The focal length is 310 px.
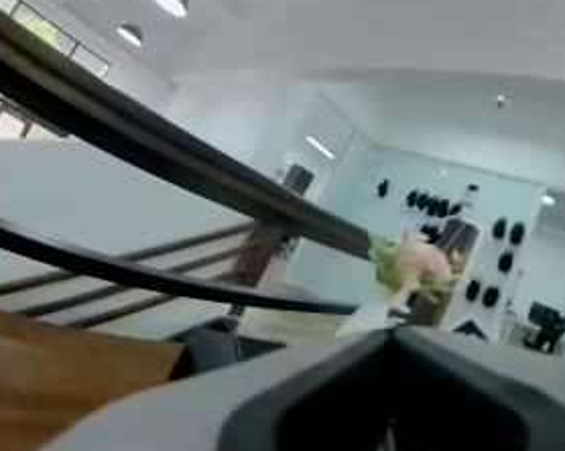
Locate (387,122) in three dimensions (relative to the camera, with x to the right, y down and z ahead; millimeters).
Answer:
(1503, -1528, 4174)

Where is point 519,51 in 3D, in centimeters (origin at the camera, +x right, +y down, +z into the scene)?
(155.3, -119.1, 144.8)

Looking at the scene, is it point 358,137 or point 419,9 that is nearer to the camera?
point 419,9

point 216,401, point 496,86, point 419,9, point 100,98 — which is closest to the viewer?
point 216,401

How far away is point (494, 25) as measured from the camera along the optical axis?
160.7 cm

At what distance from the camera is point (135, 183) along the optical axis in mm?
1892

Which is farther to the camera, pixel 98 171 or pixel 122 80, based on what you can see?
pixel 122 80

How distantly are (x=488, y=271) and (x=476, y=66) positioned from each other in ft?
8.11

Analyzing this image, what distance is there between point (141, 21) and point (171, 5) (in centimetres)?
163.7

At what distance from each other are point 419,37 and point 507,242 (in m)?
2.56

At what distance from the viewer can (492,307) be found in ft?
9.73

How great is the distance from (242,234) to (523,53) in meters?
2.43

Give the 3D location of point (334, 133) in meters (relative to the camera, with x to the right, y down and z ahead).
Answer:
(0.665, -1.252, 3.992)

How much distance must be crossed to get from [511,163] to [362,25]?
2.41m

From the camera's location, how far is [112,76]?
195.11 inches

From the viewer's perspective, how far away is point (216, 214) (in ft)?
7.40

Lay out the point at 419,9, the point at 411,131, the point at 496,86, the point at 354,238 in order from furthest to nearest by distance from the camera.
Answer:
the point at 411,131
the point at 419,9
the point at 496,86
the point at 354,238

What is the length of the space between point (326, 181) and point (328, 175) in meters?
0.09

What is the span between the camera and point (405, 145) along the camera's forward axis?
3.90 m

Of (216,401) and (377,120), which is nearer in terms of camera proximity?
(216,401)

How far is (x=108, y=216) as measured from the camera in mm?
1808

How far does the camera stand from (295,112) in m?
3.46

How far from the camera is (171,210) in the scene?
2.05 m
